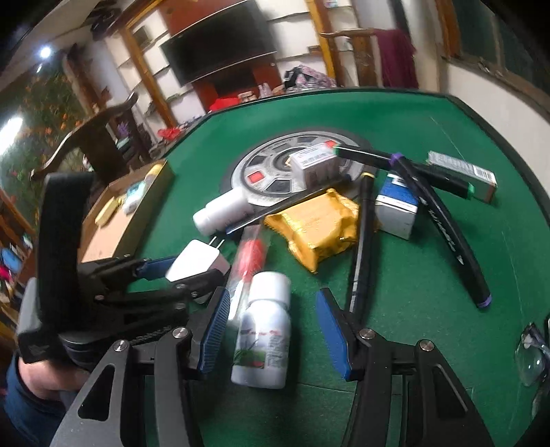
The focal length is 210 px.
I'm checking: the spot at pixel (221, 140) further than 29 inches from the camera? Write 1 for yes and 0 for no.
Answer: 0
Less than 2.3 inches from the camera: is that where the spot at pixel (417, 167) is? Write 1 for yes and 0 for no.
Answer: 0
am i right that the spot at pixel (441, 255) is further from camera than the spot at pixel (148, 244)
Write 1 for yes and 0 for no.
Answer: 0
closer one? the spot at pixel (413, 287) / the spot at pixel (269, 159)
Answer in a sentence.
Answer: The spot at pixel (413, 287) is nearer.
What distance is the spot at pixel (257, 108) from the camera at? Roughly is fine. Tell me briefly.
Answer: About 21 inches.
